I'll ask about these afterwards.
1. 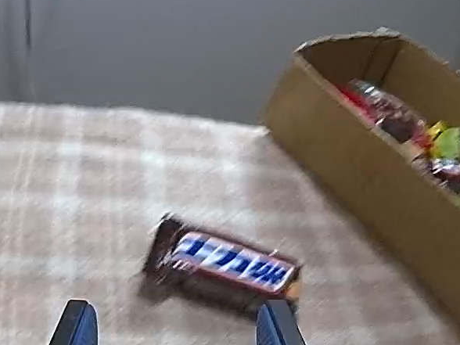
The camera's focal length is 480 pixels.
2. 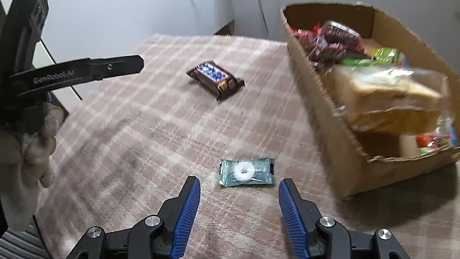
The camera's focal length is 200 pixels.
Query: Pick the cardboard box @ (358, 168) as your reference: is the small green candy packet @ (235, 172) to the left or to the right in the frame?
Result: Left.
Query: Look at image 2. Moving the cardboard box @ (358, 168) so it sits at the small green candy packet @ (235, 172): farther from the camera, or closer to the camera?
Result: Farther.
